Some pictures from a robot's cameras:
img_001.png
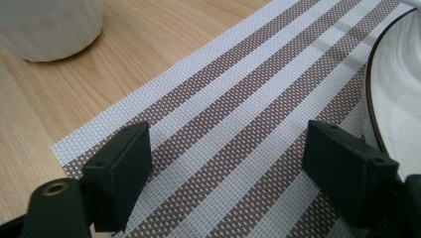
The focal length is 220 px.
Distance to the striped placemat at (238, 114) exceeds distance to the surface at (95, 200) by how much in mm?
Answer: That's about 55mm.
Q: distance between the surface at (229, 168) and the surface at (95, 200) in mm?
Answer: Around 58mm, point to point.
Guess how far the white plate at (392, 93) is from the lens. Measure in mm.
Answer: 111mm.
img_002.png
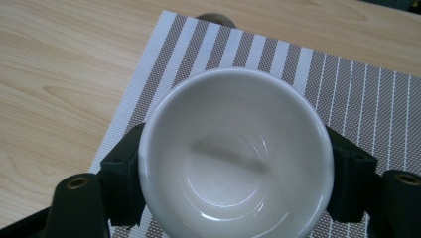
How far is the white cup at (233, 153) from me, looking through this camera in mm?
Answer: About 95mm from the camera.
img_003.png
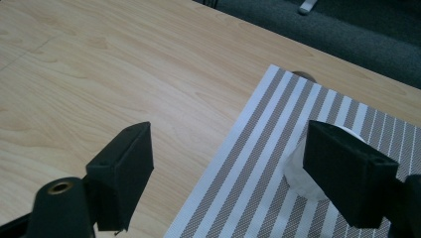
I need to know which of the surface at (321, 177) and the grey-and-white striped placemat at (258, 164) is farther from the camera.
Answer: The grey-and-white striped placemat at (258, 164), by depth.
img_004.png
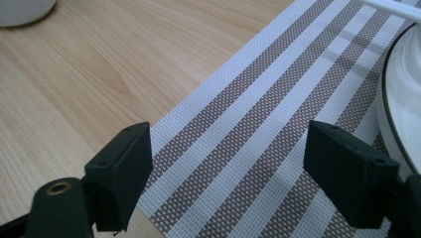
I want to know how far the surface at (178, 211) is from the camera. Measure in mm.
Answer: Somewhere near 108mm.
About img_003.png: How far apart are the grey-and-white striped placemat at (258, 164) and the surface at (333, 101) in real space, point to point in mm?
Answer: About 151mm.
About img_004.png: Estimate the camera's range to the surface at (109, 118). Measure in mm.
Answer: Its depth is about 134mm.
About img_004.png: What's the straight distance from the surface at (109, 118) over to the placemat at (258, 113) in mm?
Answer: That's roughly 93mm.
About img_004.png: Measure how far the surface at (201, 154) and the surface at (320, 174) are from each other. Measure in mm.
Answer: About 62mm.
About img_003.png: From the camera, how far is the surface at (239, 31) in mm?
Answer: Estimated at 378mm.
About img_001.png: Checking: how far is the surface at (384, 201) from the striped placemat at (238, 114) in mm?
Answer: ~71mm
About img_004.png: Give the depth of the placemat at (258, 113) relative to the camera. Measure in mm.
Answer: 136mm from the camera.
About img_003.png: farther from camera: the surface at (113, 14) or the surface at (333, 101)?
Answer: It would be the surface at (113, 14).
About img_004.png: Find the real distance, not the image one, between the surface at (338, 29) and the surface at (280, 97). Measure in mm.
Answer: Straight line: 89mm.
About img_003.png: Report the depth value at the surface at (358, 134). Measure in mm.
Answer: Roughly 284mm.
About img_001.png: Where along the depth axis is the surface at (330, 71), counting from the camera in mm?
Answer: Looks like 133mm.
